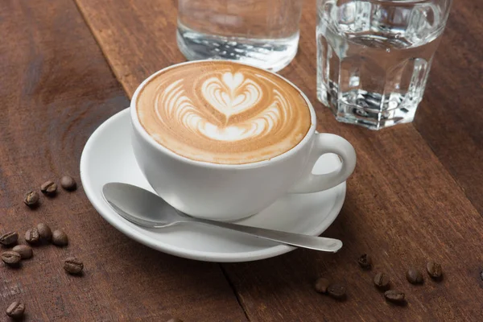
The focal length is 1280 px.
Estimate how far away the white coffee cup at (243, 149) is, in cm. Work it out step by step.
Endpoints: (132, 148), (354, 148)
True size: about 11.8 cm
Apparent size = 354 - 132 = 222 px
Depth = focal length * true size / apparent size = 1280 * 11.8 / 222 = 68.0 cm
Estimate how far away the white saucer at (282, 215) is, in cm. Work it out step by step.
Endpoints: (80, 158), (338, 215)
True size: about 14.6 cm
Apparent size = sqrt((338 - 80)^2 + (215 - 158)^2) = 264 px
Depth = focal length * true size / apparent size = 1280 * 14.6 / 264 = 70.8 cm
